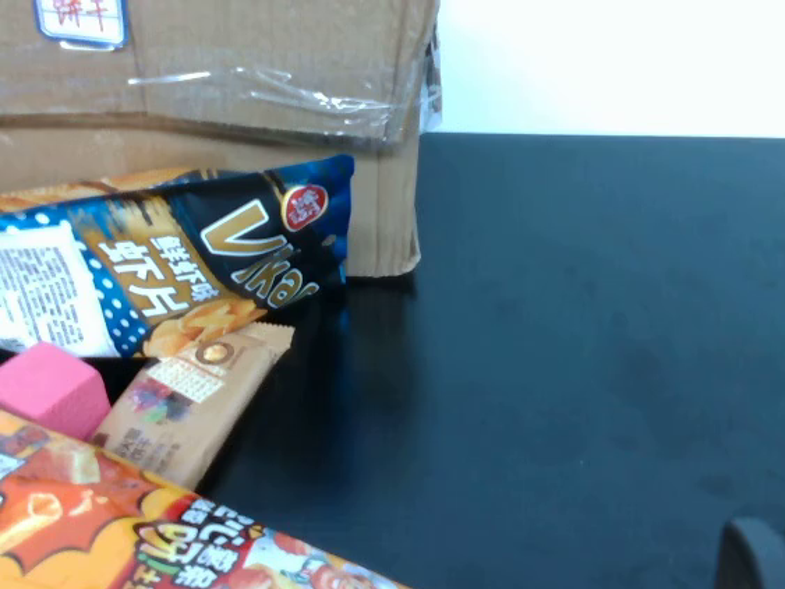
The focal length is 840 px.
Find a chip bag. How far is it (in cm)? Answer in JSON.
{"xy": [154, 264], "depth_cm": 40.2}
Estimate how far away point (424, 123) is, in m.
0.454
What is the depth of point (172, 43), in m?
0.399
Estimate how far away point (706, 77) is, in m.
0.664
